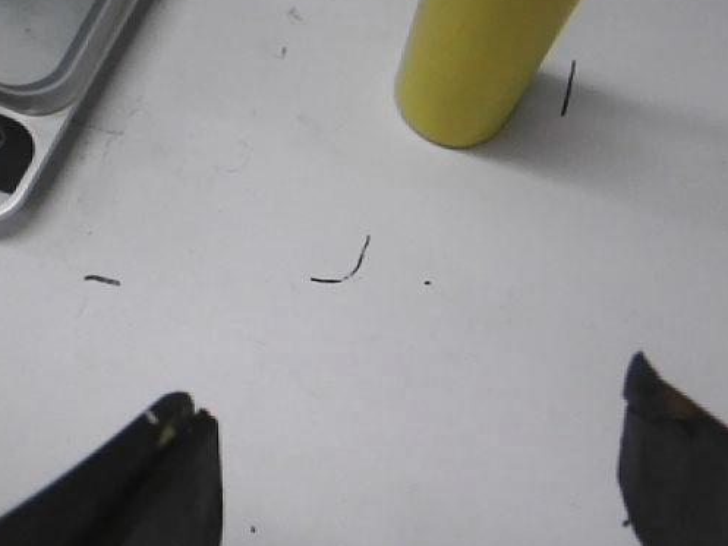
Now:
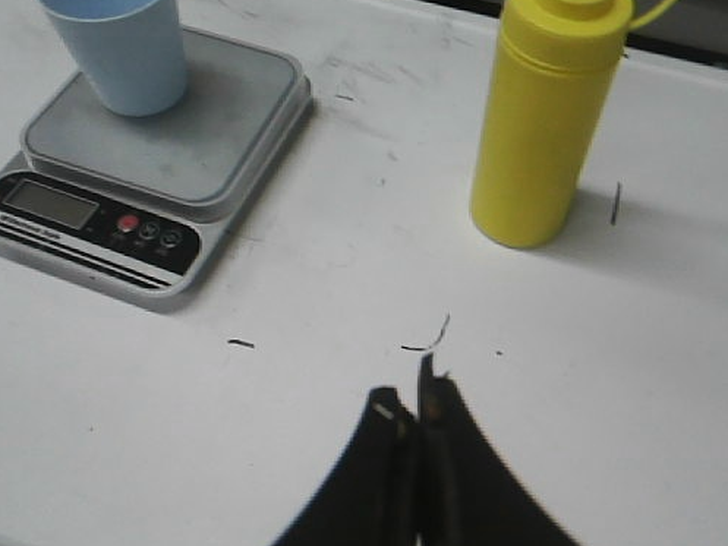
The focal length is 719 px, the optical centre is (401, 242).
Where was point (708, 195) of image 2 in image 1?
[672, 78]
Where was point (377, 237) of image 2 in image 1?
[278, 131]
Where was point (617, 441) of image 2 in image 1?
[559, 387]
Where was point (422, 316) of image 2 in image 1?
[337, 239]
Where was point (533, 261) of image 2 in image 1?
[471, 164]
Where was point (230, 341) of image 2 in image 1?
[87, 278]
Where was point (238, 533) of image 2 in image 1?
hidden
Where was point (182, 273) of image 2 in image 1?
[10, 189]
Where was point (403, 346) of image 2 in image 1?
[313, 277]
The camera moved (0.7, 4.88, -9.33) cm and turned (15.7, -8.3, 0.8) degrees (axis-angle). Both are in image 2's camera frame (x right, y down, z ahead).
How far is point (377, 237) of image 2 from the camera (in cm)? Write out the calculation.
Same point in image 1: (278, 131)
Lens distortion: small
Without the rotation = (278, 131) rotated by (-15.7, 8.3, -0.8) degrees = (384, 331)
Shift in y = 331 − 237 = 94 px
Pixels from centre = 331 − 242 = 89 px
Depth = (focal length × move down − pixels from centre × move ahead) / shift = (719 × 4.88 − 89 × (-9.33)) / 94 = (3508.72 − (-830.37)) / 94 = 4339.09 / 94 = 46.2 cm
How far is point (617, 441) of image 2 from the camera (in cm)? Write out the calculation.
Same point in image 1: (559, 387)
Lens distortion: small
Without the rotation = (559, 387) rotated by (-15.7, 8.3, -0.8) degrees = (700, 620)
Shift in y = 620 − 441 = 179 px
Pixels from centre = 620 − 242 = 378 px
Depth = (focal length × move down − pixels from centre × move ahead) / shift = (719 × 4.88 − 378 × (-9.33)) / 179 = (3508.72 − (-3526.74)) / 179 = 7035.46 / 179 = 39.3 cm
